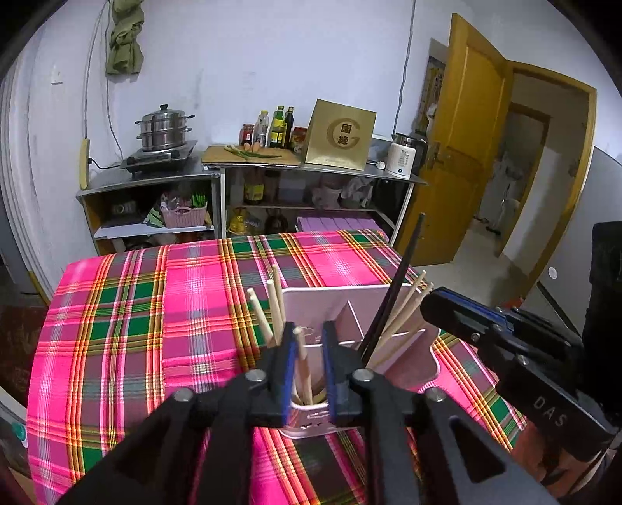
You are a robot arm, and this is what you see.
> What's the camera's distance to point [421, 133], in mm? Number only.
1408
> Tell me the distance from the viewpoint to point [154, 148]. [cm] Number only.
83.4
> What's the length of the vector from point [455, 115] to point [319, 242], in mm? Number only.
1336
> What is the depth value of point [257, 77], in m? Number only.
1.008
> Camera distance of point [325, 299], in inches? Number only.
8.6
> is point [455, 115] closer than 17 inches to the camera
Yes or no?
no
